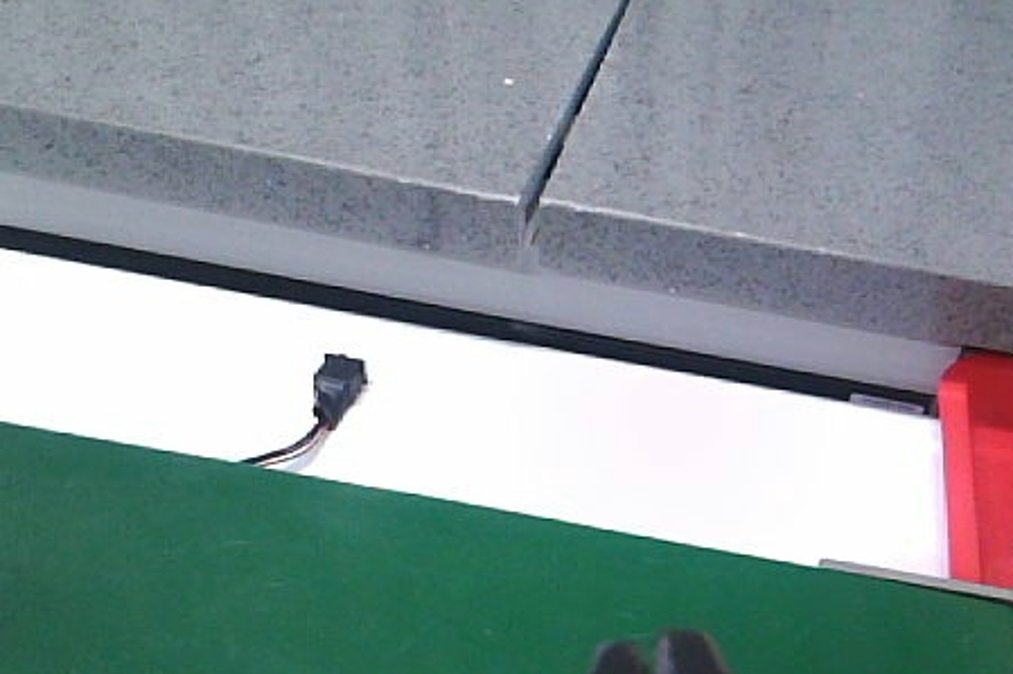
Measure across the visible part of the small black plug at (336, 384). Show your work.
True size: about 3.6 cm
Edge pixels: (316, 418), (353, 358)
Size in pixels = sqrt((353 - 316)^2 + (418 - 358)^2) = 70 px
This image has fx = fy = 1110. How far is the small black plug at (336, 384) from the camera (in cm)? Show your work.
Distance from the camera = focal length * true size / size in pixels = 1110 * 3.6 / 70 = 57.1 cm
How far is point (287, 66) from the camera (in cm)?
59.2
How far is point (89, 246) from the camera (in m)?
0.617
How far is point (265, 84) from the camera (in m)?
0.576
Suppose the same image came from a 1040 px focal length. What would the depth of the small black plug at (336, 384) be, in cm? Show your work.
Distance from the camera = focal length * true size / size in pixels = 1040 * 3.6 / 70 = 53.5 cm
